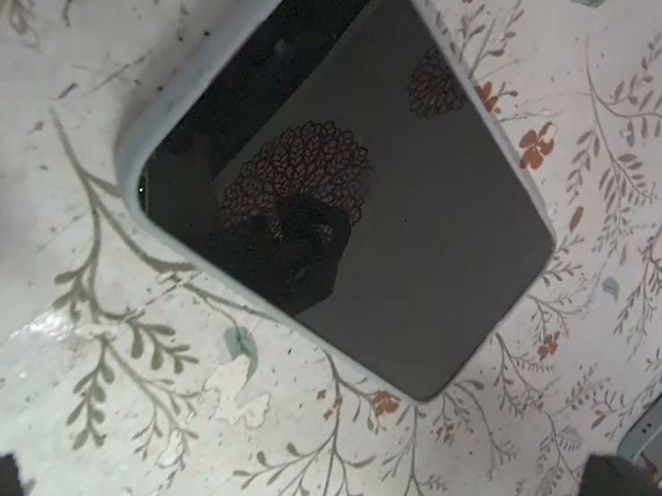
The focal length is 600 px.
The distance from the camera to the surface at x=523, y=114 is 181mm.
The surface at x=83, y=74 is at a depth of 107mm.
The z-distance from the camera to the surface at x=554, y=97 is 185mm.
The range from the camera to the surface at x=297, y=333 is 173mm.
The distance separating the surface at x=523, y=114 and the surface at x=227, y=349 is roughly 107mm.
The distance between the lens and the surface at x=209, y=298 is 150mm.
